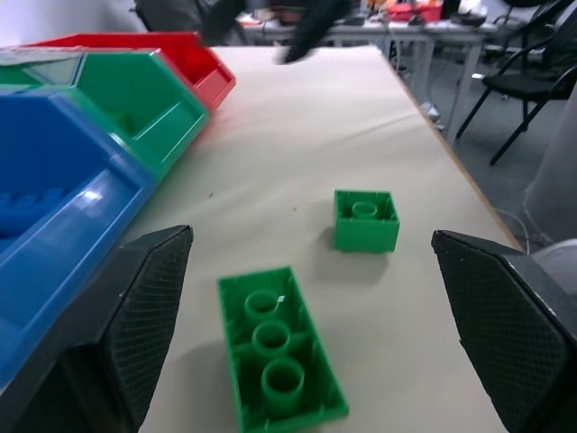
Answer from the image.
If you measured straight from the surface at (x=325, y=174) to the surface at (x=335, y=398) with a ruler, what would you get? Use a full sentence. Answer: Between the surface at (x=325, y=174) and the surface at (x=335, y=398), the distance is 18.2 cm.
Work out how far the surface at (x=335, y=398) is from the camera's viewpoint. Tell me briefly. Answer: The surface at (x=335, y=398) sits 9.7 cm from the camera.
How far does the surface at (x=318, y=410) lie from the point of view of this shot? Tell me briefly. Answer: The depth of the surface at (x=318, y=410) is 10.1 cm.
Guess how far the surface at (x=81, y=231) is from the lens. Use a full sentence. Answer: The distance from the camera to the surface at (x=81, y=231) is 13.9 cm.
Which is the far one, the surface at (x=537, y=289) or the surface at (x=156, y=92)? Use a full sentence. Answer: Between the surface at (x=156, y=92) and the surface at (x=537, y=289), the one that lies farther from the camera is the surface at (x=156, y=92).
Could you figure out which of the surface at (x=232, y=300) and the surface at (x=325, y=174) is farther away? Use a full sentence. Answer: Out of the surface at (x=232, y=300) and the surface at (x=325, y=174), the one further from the camera is the surface at (x=325, y=174).
